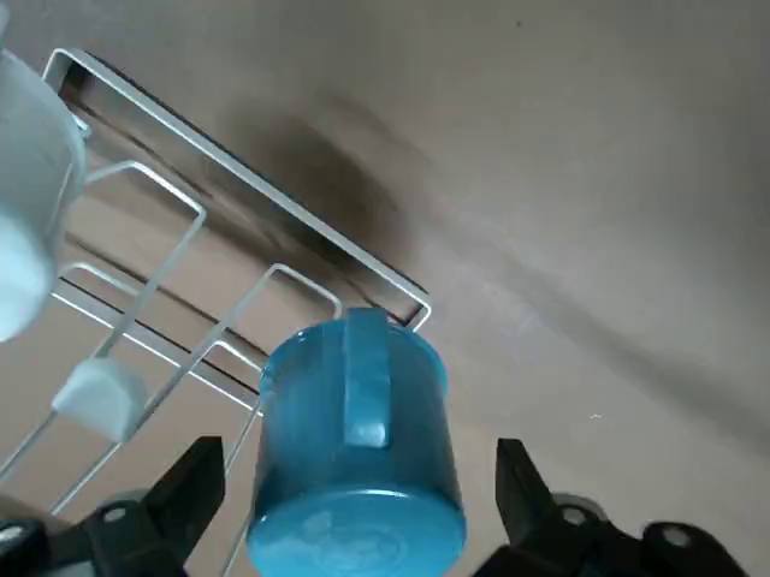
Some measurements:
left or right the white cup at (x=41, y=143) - left
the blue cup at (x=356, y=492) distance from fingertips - 0.035 m
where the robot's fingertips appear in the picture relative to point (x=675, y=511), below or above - above
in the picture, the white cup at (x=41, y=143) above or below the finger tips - above
